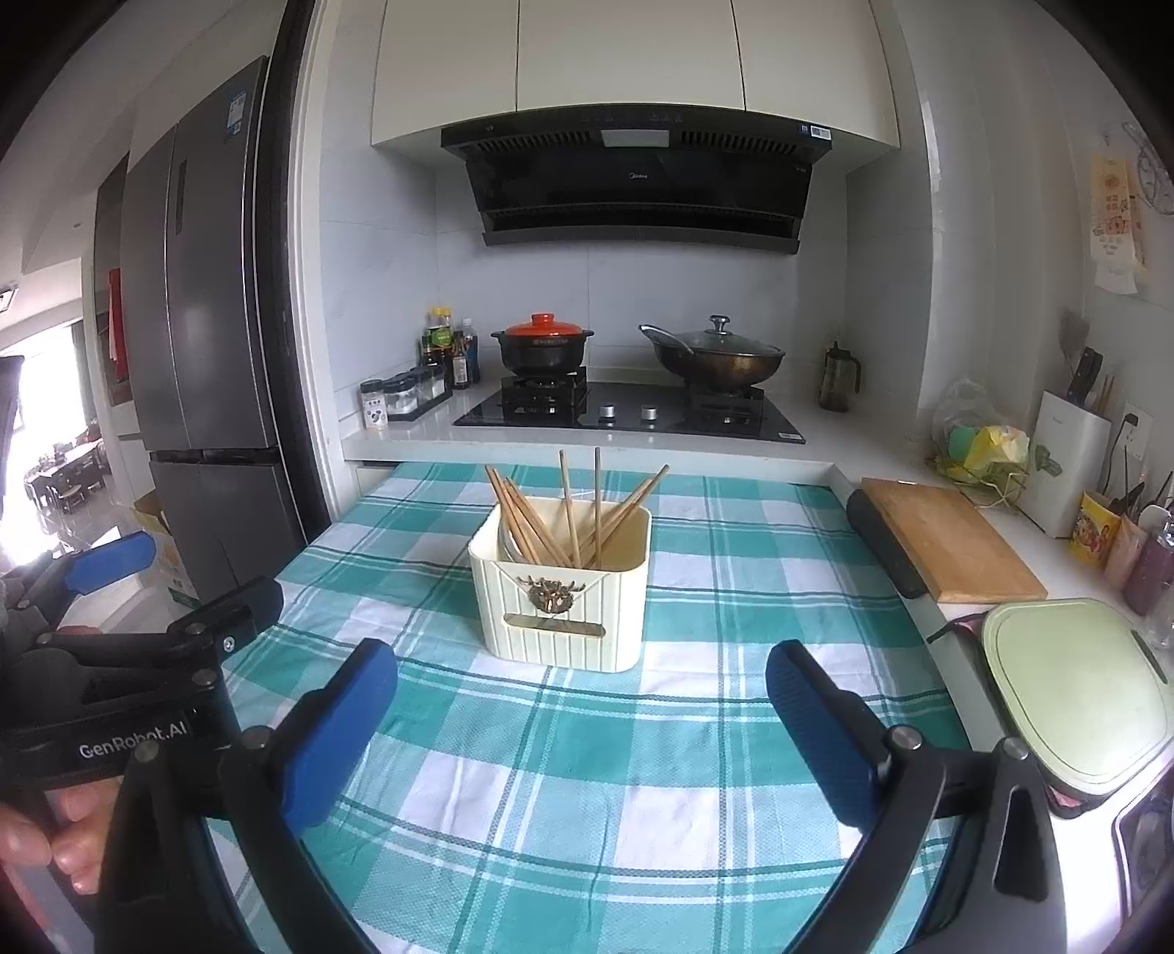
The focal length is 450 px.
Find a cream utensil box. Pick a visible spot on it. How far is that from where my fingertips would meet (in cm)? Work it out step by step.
Where the fingertips would meet: pixel (583, 632), depth ≈ 12.9 cm
Cream utensil box: pixel (540, 614), depth ≈ 40.1 cm
Ahead = object depth - fingertip depth = 40.1 - 12.9 = 27.2 cm
Right of the fingertips ≈ -3.7 cm
Down from the fingertips ≈ 6.0 cm
Total distance = √(ahead² + right² + down²) = √(27.2² + (-3.7)² + 6.0²) = 28.1 cm
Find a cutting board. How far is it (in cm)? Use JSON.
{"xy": [960, 555], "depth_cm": 43.0}
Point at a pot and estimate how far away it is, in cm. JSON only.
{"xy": [715, 359], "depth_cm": 87.8}
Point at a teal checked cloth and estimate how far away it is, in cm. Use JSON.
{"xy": [519, 809], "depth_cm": 29.2}
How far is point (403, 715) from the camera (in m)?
0.371
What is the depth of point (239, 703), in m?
0.348
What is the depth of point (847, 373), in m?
1.041
